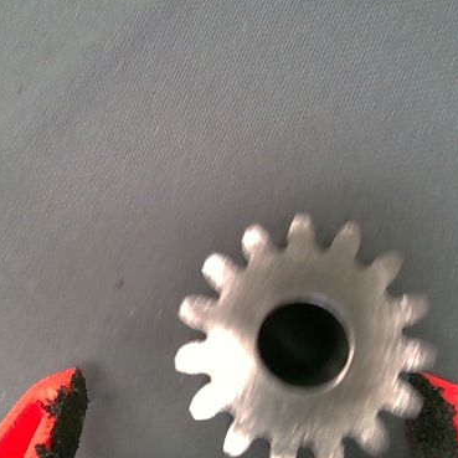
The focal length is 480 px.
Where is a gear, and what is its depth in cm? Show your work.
Pixel: (303, 353)
Edge pixels: (183, 346), (431, 346)
Apparent size = 431 - 183 = 248 px
Physical size ≈ 5.1 cm
Depth = focal length * physical size / apparent size = 480 * 5.1 / 248 = 9.9 cm
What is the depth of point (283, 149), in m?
0.105
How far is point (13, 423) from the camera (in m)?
0.075
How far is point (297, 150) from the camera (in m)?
0.105
